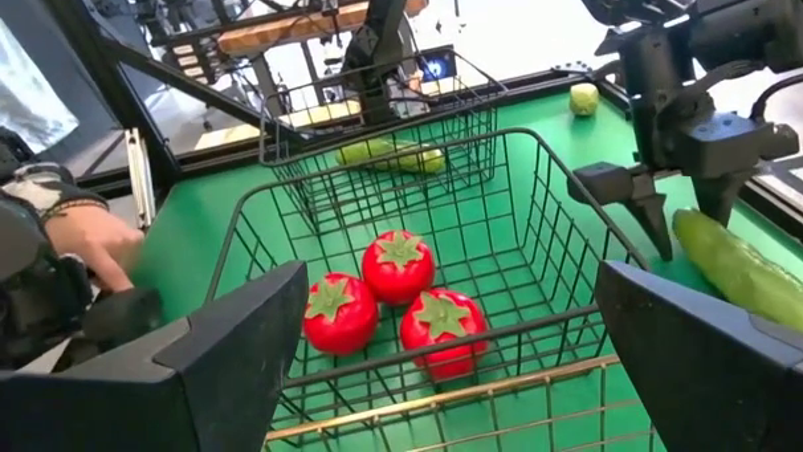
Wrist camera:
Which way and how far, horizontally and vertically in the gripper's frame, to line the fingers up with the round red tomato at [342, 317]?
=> 0.077 m to the left; 0.144 m down
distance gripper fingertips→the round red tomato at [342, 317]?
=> 0.260 m
